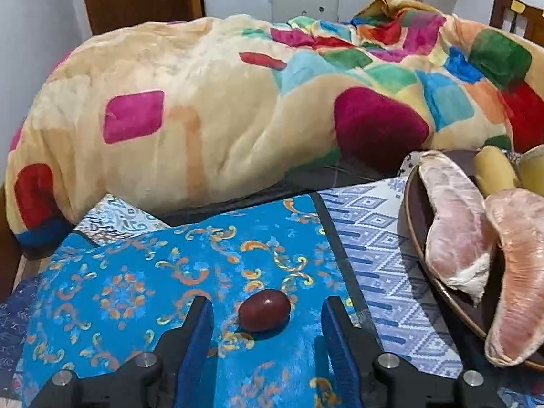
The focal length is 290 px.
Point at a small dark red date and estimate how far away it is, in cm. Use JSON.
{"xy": [264, 310], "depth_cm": 13.5}
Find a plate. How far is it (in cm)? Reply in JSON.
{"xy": [411, 228], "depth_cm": 15.3}
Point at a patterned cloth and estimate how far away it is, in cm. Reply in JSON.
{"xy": [267, 399], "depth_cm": 11.8}
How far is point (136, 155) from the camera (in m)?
0.338
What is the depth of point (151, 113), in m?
0.347
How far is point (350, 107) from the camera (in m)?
0.318
